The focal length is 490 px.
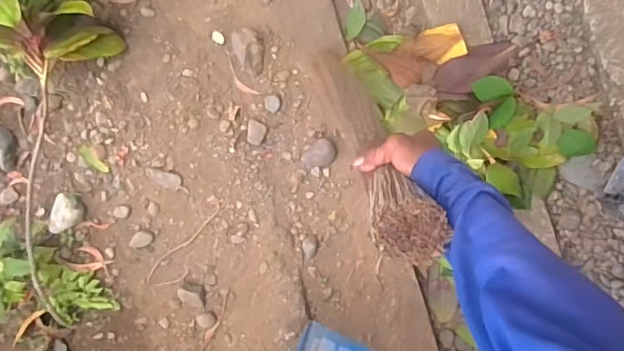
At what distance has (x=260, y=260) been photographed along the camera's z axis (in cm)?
121.0

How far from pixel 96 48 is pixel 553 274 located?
1.212 metres

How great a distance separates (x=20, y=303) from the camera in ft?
4.196

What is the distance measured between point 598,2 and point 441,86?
348mm

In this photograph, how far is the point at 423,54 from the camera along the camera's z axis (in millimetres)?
1093

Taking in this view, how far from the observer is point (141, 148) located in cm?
129.4

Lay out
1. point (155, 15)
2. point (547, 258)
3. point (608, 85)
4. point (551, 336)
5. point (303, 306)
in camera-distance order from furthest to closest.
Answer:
point (155, 15)
point (303, 306)
point (608, 85)
point (547, 258)
point (551, 336)

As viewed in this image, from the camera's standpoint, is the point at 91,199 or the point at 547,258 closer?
the point at 547,258

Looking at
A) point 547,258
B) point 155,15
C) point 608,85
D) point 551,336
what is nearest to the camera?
point 551,336

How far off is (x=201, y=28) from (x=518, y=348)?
44.85 inches

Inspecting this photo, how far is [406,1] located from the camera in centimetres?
113.0

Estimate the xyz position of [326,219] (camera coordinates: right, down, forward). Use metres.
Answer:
(0.034, 0.107, 1.195)

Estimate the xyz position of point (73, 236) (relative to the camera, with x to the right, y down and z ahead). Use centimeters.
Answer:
(-64.0, 16.4, 132.3)

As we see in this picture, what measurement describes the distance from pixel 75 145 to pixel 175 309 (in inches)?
20.54

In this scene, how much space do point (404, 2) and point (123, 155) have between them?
2.659 ft

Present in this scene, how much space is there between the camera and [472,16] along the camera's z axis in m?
1.075

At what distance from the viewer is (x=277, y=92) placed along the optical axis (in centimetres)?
121.3

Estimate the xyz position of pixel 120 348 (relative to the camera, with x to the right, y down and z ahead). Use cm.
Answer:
(-50.3, 45.4, 129.5)

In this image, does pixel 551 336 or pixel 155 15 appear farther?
pixel 155 15

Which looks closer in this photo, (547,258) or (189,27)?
(547,258)

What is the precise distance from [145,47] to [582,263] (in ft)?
3.834

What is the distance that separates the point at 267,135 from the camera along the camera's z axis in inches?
47.77

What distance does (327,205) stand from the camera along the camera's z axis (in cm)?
119.4
